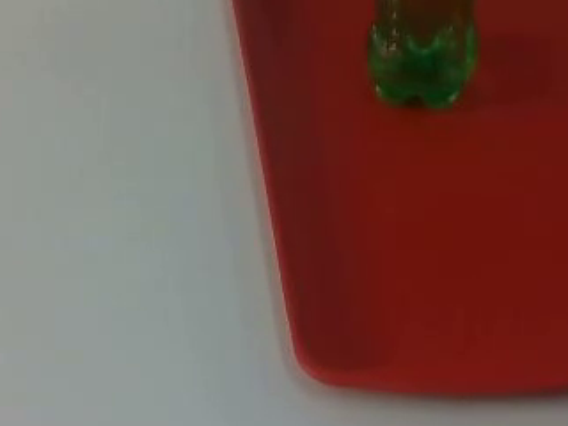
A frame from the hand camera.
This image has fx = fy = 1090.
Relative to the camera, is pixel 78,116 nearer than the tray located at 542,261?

No.

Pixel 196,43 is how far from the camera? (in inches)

Approximately 25.5 in.

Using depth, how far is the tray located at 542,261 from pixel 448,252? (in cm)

4.5 cm or so.

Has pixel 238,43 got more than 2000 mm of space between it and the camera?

No.

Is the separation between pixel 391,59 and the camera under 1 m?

Yes.

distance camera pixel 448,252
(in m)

Approximately 0.520 m.

